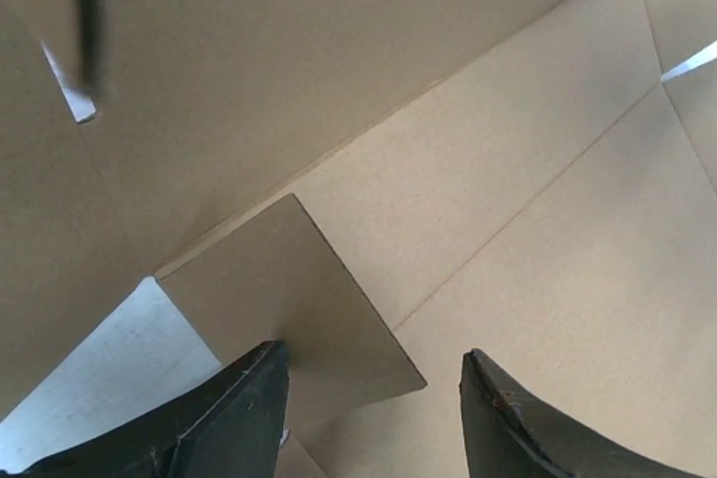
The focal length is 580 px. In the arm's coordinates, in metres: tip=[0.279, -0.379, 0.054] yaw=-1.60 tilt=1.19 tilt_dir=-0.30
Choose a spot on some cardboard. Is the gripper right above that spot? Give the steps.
Cardboard: at (272, 282)
Going straight down, the gripper lands at: (372, 359)
Error right in the picture: about -0.027 m
Error up in the picture: about 0.016 m
Picture right, in the arm's axes = (cos(yaw), sin(yaw)) = (cos(-1.60), sin(-1.60)) = (-0.029, -1.000)
Picture up, in the arm's axes = (-sin(yaw), cos(yaw)) = (1.000, -0.029)
Move = error right * picture right + error up * picture up = -0.027 * (-0.029, -1.000) + 0.016 * (1.000, -0.029) = (0.017, 0.027) m
Target = tip + move = (0.279, -0.379) + (0.017, 0.027) = (0.296, -0.352) m
Distance to move = sqrt(0.017^2 + 0.027^2) = 0.032 m
Lined up (within 0.02 m)? 0.032 >= 0.02, so no
